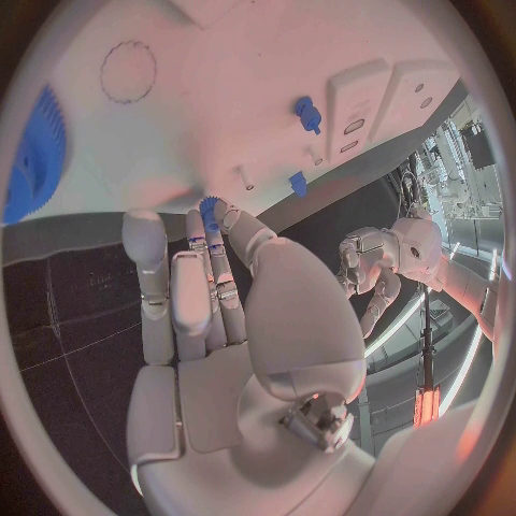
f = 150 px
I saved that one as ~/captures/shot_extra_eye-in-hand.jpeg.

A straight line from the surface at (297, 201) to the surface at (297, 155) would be 18.4 cm long.
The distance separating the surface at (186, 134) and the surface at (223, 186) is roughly 7.3 cm.
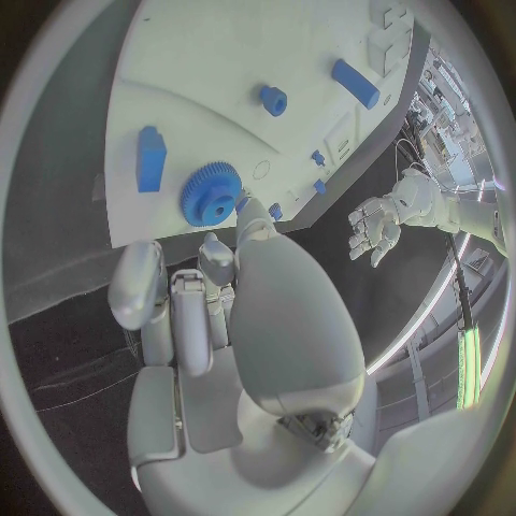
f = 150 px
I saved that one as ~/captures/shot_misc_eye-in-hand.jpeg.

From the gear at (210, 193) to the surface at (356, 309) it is 115.9 cm.
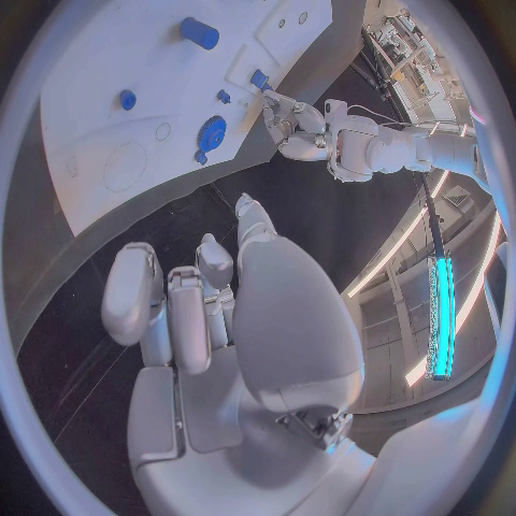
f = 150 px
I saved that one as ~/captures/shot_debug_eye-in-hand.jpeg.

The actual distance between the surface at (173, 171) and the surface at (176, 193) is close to 7.3 cm.
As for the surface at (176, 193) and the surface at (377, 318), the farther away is the surface at (377, 318).
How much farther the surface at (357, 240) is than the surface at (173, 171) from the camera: 76.4 cm.
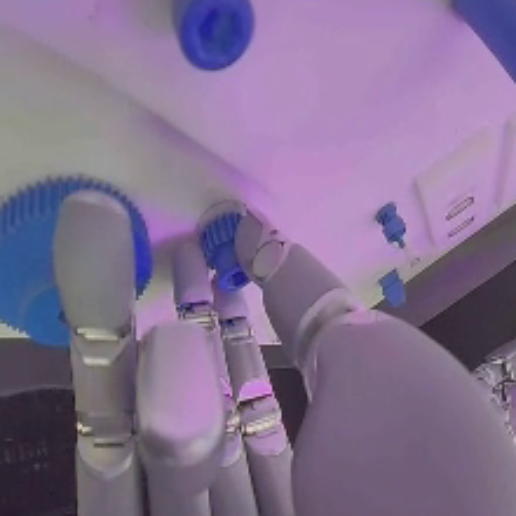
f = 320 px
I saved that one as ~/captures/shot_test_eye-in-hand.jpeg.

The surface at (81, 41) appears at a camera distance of 5.5 cm.
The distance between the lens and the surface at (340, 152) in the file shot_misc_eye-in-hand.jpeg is 20.8 cm.
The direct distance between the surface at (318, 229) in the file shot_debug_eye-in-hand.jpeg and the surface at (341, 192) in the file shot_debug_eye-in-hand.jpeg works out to 28.3 cm.
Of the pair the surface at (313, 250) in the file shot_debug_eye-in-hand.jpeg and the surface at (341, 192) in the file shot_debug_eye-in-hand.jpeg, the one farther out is the surface at (313, 250) in the file shot_debug_eye-in-hand.jpeg.
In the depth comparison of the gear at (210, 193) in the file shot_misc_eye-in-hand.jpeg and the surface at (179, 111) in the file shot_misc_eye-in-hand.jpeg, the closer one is the surface at (179, 111) in the file shot_misc_eye-in-hand.jpeg.
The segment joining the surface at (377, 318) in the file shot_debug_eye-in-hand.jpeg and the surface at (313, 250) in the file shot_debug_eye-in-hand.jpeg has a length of 248.9 cm.
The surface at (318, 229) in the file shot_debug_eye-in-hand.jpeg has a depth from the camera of 101.3 cm.
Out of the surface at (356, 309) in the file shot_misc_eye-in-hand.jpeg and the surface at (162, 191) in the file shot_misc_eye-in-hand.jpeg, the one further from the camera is the surface at (356, 309) in the file shot_misc_eye-in-hand.jpeg.
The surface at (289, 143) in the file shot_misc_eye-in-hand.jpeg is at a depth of 12.4 cm.
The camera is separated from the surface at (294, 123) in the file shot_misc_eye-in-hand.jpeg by 10.4 cm.
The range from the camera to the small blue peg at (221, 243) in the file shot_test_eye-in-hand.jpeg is 12.6 cm.
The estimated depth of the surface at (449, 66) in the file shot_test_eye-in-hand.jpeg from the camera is 9.3 cm.
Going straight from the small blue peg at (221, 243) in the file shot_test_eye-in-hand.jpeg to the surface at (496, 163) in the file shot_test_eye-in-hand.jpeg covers 18.8 cm.
